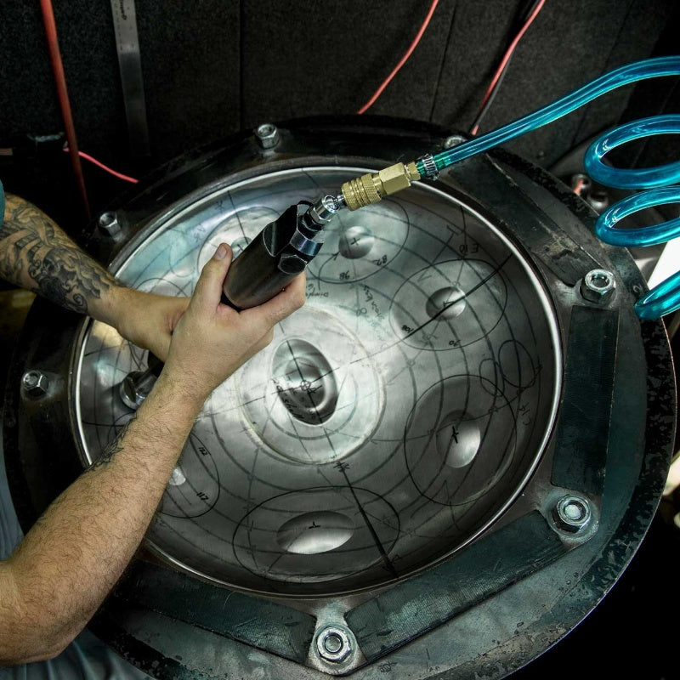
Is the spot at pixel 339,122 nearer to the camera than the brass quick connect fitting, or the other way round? The brass quick connect fitting.
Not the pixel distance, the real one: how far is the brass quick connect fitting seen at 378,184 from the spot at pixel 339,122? 245 millimetres.
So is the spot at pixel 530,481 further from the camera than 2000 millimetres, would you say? Nope.
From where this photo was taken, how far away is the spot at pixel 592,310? 1014 millimetres.
